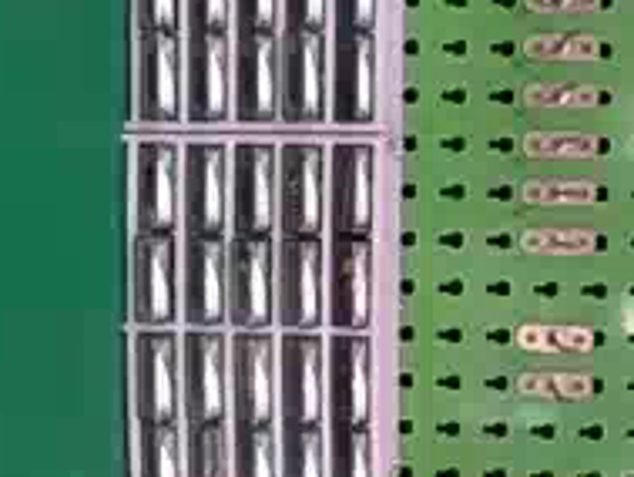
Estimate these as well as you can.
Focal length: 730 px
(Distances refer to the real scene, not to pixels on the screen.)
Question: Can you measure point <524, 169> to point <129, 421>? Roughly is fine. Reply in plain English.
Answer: About 44 centimetres.

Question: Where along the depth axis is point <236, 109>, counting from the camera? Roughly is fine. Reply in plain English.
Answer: Looks like 63 centimetres.

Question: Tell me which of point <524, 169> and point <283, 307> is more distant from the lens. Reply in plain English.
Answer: That's point <524, 169>.

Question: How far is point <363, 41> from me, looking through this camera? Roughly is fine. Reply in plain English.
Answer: Its depth is about 61 centimetres.

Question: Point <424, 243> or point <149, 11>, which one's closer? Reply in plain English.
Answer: It's point <149, 11>.

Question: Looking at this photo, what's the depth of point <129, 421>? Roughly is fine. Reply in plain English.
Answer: Somewhere near 66 centimetres.

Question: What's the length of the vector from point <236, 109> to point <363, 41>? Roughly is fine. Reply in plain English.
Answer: roughly 12 centimetres

